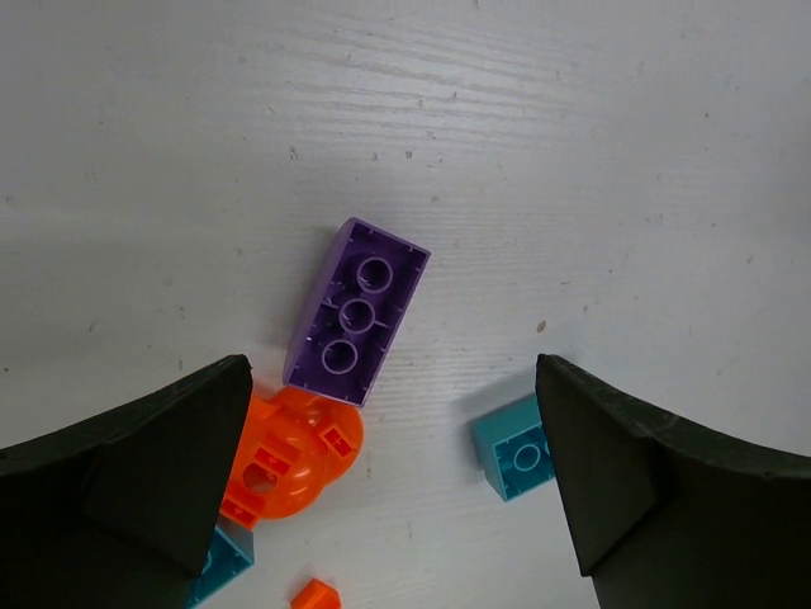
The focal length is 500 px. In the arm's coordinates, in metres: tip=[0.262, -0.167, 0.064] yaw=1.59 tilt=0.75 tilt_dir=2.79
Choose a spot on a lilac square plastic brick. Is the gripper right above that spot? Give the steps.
Lilac square plastic brick: pixel (370, 273)
Where the gripper would land: (363, 338)
Gap right in the image ≈ 0.003 m
Gap up in the image ≈ 0.024 m
Image right, in the arm's axes = (cos(yaw), sin(yaw)) = (cos(1.59), sin(1.59)) = (-0.019, 1.000)
Image up, in the arm's axes = (-sin(yaw), cos(yaw)) = (-1.000, -0.019)
Move = gap right × image right + gap up × image up = 0.003 × (-0.019, 1.000) + 0.024 × (-1.000, -0.019) = (-0.024, 0.003) m
Target = tip + move = (0.262, -0.167) + (-0.024, 0.003) = (0.238, -0.164) m
Distance to move = √((-0.024)² + 0.003²) = 0.024 m
Lined up (within 0.02 m)? 0.024 ≥ 0.02, so no
